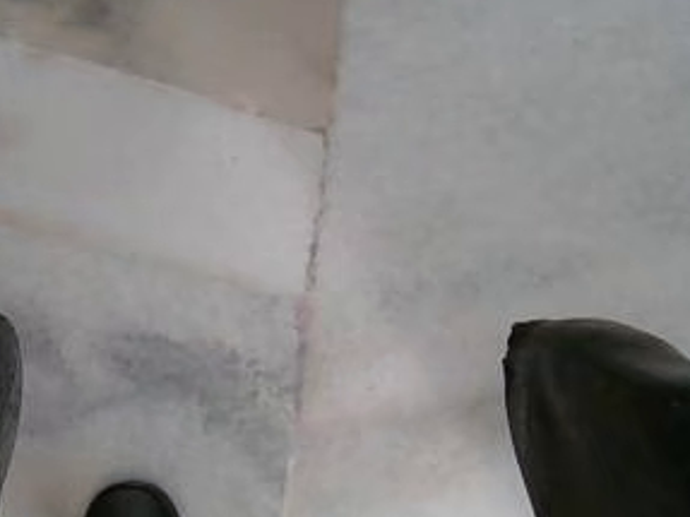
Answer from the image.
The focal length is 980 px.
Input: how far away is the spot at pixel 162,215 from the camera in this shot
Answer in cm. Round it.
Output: roughly 66 cm
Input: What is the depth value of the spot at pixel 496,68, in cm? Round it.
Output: roughly 70 cm
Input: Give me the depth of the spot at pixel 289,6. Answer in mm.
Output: roughly 688 mm
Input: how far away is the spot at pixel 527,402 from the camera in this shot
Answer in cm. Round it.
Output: roughly 10 cm
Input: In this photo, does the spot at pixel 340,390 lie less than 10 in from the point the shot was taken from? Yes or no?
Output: no
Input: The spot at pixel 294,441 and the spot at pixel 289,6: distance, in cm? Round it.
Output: roughly 30 cm
